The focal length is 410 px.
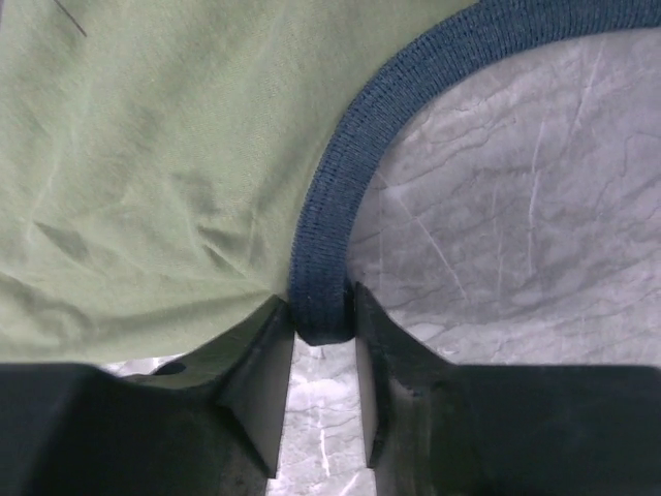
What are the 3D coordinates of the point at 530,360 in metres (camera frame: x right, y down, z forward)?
(0.072, 0.043, 0.151)

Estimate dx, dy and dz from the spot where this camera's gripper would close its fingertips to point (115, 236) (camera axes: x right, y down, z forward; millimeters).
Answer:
(-81, -22, 6)

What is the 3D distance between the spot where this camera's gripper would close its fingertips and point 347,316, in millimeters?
11

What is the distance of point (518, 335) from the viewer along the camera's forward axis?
5.81 inches

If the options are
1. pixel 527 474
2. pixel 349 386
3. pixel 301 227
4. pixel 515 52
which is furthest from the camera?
pixel 349 386

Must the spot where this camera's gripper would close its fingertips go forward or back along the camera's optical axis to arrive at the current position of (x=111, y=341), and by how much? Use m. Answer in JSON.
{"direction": "forward", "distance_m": 0.027}

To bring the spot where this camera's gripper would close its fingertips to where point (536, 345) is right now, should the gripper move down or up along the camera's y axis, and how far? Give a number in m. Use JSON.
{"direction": "down", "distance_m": 0.018}

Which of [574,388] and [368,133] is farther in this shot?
[368,133]

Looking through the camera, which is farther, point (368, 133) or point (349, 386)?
point (349, 386)

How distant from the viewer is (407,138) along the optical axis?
0.412 feet

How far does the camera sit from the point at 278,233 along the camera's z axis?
0.144 meters

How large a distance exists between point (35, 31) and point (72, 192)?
0.175 ft

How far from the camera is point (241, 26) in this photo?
11.9cm

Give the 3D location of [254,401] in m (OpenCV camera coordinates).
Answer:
(-0.017, 0.031, 0.081)

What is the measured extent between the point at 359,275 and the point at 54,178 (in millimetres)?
119

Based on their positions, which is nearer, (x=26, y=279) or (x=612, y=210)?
(x=612, y=210)

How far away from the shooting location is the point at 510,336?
0.148 m

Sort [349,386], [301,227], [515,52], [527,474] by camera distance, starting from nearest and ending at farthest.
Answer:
[527,474]
[515,52]
[301,227]
[349,386]

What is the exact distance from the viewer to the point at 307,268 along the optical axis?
0.140 metres

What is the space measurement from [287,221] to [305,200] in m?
0.013

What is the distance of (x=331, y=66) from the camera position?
0.118 meters

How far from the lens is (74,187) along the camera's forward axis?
0.490ft

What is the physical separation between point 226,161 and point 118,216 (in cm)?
5.0

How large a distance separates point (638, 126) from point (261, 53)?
0.111 meters

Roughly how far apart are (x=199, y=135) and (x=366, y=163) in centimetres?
5.6

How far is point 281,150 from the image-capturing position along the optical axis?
0.431 feet

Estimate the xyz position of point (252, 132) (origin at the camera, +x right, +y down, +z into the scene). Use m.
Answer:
(-0.028, -0.037, 0.131)
